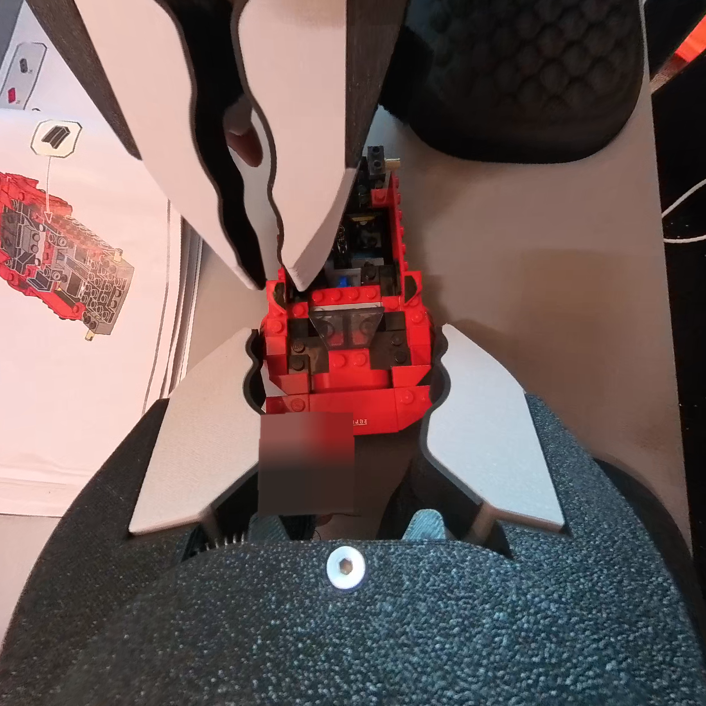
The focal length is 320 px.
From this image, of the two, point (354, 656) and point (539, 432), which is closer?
point (354, 656)

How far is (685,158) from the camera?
17.2cm

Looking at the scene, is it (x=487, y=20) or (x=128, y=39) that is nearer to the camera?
(x=128, y=39)

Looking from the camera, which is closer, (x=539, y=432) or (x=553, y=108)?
(x=539, y=432)

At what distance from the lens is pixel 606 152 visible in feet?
0.57

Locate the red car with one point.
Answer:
(348, 359)

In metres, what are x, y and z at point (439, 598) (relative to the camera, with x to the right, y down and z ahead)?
(0.013, 0.036, 0.047)

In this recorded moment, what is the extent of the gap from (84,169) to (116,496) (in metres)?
0.16

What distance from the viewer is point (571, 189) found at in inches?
6.65

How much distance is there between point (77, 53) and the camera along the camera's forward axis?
0.258 ft

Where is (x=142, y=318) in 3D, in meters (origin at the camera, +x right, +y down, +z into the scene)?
(-0.102, -0.017, 0.148)

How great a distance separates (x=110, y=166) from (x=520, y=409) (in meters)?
0.20

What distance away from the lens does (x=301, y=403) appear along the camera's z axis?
0.12m

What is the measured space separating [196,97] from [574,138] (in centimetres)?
17.7

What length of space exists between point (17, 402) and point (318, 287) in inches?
5.89

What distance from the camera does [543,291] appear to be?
160 mm

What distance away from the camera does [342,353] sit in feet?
0.40

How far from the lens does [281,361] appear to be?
4.81 inches
